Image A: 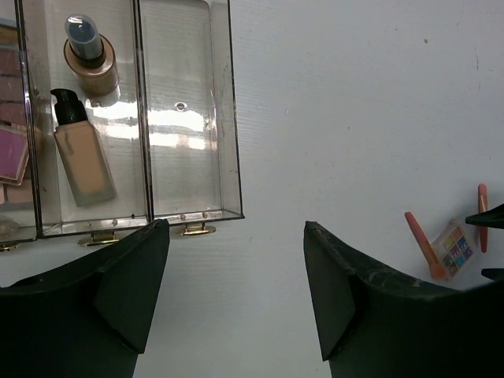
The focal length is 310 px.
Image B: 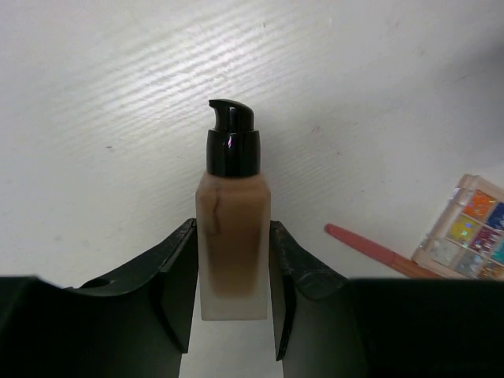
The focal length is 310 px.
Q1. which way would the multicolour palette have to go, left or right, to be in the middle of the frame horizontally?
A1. left

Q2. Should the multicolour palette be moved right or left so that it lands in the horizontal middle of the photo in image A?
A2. left

